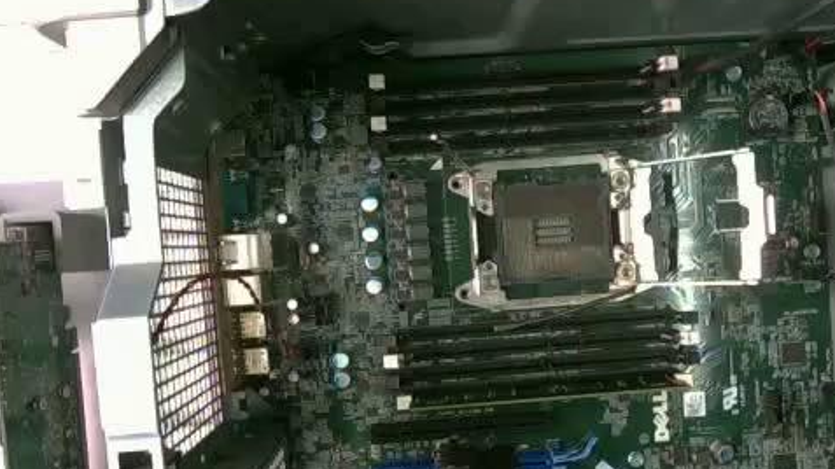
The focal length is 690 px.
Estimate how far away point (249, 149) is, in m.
0.347
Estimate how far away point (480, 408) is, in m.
0.353
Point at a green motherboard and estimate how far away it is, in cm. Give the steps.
Pixel: (583, 361)
Endpoints: (233, 328), (826, 304)
Apparent size = sqrt((826 - 233)**2 + (328 - 304)**2) = 593 px
Actual size ~ 30.1 cm
Distance = focal length * actual size / apparent size = 690 * 30.1 / 593 = 35.0 cm
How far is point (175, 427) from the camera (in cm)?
25.0
